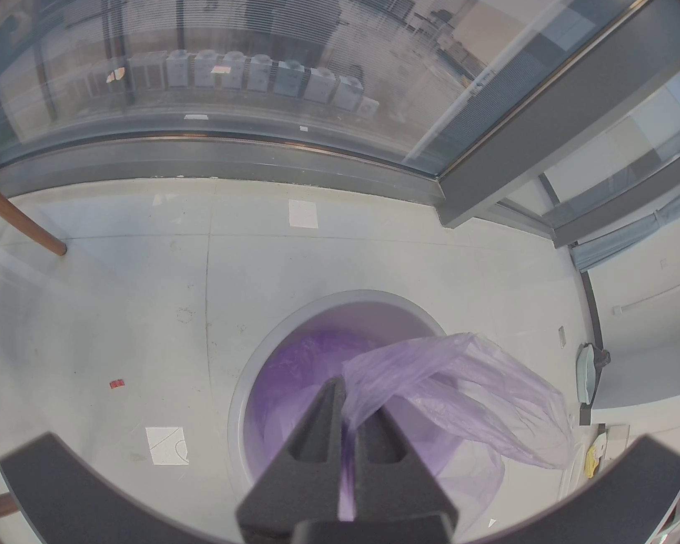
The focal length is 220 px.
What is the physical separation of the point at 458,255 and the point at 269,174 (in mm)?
586

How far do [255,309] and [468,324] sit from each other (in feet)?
1.85

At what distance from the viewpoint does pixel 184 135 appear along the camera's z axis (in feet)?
1.16

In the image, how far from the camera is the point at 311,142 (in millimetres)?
471

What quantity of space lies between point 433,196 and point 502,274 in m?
0.44

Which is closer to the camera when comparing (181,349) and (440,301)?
(181,349)

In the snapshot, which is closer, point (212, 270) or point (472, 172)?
point (212, 270)

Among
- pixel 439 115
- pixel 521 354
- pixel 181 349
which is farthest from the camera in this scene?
pixel 521 354

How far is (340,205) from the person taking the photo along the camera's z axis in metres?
0.51

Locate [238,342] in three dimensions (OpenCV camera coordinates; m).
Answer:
(-0.173, 0.121, 0.336)

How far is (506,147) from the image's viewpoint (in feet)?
1.34

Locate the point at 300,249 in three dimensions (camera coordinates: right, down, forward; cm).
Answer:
(-8.0, -4.6, 43.3)

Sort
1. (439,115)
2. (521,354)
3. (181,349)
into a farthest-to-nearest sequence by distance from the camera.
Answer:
1. (521,354)
2. (439,115)
3. (181,349)

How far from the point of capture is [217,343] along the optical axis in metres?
0.32

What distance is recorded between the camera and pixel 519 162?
1.279 feet

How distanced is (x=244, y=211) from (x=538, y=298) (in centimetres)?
126.9

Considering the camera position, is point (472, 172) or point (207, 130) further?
point (472, 172)

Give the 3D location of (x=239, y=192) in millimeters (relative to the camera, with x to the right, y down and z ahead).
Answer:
(-216, -169, 421)

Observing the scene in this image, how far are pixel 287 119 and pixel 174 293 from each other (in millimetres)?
418

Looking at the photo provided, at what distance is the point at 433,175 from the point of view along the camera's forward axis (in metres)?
0.61

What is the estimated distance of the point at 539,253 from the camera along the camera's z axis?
99.7 cm

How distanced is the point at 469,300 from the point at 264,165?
0.66 meters

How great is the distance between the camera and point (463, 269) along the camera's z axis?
619 mm
